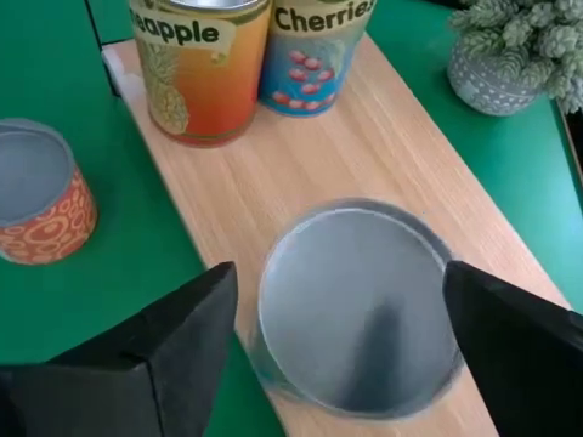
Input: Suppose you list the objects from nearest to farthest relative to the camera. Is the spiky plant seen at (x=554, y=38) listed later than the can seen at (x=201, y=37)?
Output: yes
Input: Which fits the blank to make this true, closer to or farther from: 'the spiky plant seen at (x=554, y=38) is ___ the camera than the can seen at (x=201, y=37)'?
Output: farther from
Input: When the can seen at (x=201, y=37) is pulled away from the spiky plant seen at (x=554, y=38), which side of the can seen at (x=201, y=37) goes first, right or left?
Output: left
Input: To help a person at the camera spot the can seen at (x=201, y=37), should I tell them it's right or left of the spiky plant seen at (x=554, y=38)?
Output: left
